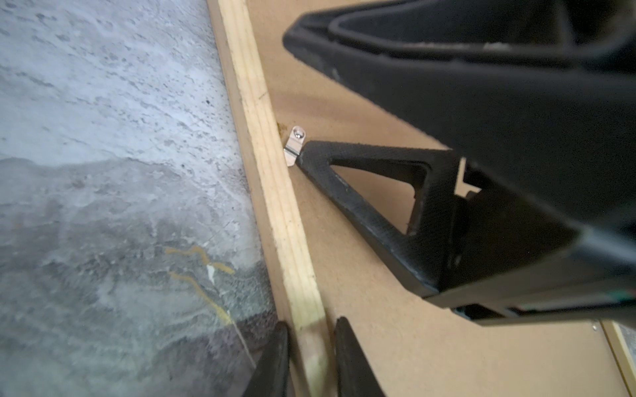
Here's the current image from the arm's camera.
1. I need the approach-axis distance from the fingertips to the small metal clip. No need to be exact. Use a full sentence.
Along where the gripper points, the separation between its tips and the small metal clip is 2 inches.
2. If the gripper were to line up with the brown backing board seen at (431,354), would it shift left or right? Use a full sentence.
The side of the gripper that the brown backing board seen at (431,354) is on is the right.
3. For this frame, decide whether the end effector is aligned with the small metal clip to within 1 inch. Answer yes or no.
No.
4. if the hand moves 1 inch straight ahead, does it still fall short of the brown backing board seen at (431,354)
Answer yes or no.
No.
